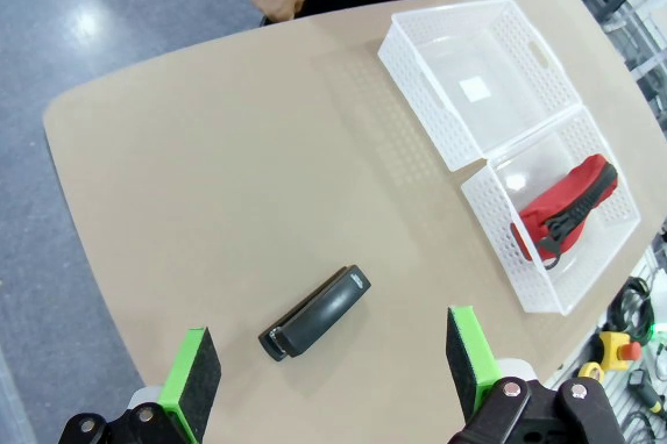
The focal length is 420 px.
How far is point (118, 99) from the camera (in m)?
0.439
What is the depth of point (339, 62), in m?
0.533
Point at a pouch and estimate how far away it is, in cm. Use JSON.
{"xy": [561, 213], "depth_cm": 45.1}
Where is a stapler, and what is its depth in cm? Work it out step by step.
Position in the image: (316, 312)
Edge pixels: (269, 353), (365, 276)
Size in pixels = √((365 - 269)² + (353 - 276)²) = 123 px
Actual size ≈ 12.1 cm
Depth = focal length × actual size / size in pixels = 420 × 12.1 / 123 = 41.3 cm
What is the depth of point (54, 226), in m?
1.192
